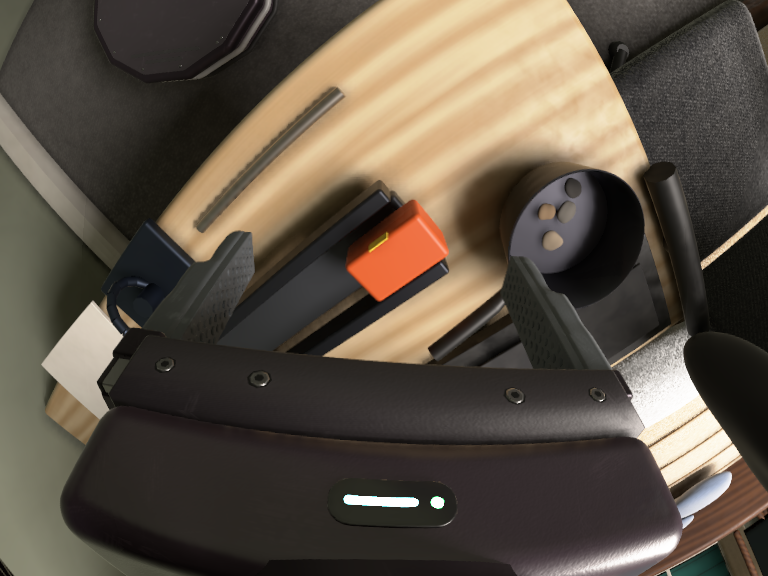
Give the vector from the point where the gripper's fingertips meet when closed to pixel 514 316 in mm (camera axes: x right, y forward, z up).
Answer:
(54, -13, -22)

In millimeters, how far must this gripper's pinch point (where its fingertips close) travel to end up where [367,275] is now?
250

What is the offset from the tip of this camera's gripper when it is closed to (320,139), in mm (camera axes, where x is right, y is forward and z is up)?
(-74, 266, 165)

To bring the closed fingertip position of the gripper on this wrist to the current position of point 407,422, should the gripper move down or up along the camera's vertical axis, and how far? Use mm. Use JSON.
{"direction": "down", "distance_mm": 34}

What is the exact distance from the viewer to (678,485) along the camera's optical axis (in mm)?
1448

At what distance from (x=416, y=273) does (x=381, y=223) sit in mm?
70

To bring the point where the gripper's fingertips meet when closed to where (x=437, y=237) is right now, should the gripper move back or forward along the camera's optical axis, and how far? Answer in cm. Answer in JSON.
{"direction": "forward", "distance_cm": 23.0}

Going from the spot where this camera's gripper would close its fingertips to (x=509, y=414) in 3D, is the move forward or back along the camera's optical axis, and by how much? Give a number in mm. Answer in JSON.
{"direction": "back", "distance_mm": 95}

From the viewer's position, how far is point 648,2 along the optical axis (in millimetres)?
820

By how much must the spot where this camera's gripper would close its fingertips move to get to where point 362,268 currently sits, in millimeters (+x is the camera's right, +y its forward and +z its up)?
(-22, 245, 10)

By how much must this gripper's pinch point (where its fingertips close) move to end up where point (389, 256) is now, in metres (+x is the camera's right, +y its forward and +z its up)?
(0.007, 0.238, 0.022)

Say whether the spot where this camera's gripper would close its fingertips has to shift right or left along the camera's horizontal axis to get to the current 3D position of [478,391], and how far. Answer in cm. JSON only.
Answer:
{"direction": "right", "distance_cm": 2.0}

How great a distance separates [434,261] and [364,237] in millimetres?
86

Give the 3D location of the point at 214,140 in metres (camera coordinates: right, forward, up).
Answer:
(-0.552, 1.109, 0.480)

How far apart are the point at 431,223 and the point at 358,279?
10.0cm

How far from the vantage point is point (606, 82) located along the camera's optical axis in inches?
14.99

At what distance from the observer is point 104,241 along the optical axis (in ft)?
3.902

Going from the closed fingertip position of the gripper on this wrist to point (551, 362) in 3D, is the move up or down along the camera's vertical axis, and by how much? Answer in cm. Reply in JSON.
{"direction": "down", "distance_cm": 3.5}

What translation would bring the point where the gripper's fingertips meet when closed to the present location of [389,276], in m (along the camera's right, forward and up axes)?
(0.007, 0.251, 0.002)

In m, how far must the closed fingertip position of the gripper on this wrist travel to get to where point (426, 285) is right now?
0.303
